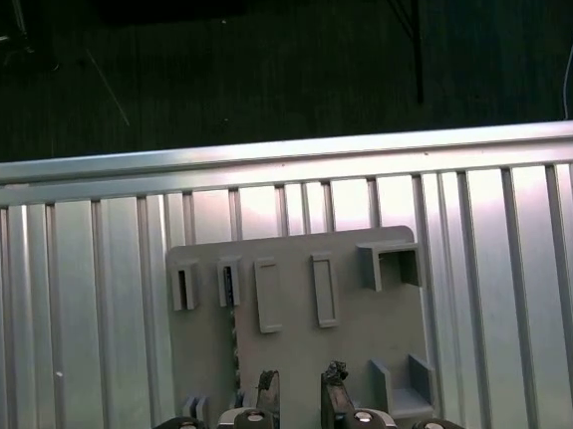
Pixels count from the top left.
Which one is closer to the lens, the spot at (x=196, y=114) or the spot at (x=252, y=273), in this image?
spot at (x=252, y=273)
Which one is closer to the lens, the spot at (x=548, y=76) or the spot at (x=316, y=404), in this image?
spot at (x=316, y=404)
how far away is the spot at (x=209, y=130) from the camera in this shot
In inches, please.
44.6
Measure the spot at (x=316, y=404) to the spot at (x=209, y=130), straight line. In inches, please.
36.7
What is the Euclidean distance between the spot at (x=230, y=99) and the spot at (x=548, y=76)? In inches, please.
37.5
How much distance separates the camera from the spot at (x=224, y=106)? In inches, please.
44.9
What depth would a depth sensor at the camera report for the spot at (x=230, y=99)? In inches, please.
45.0
I want to know how far the spot at (x=224, y=106) is from the spot at (x=196, y=114). In inches, please.
3.3
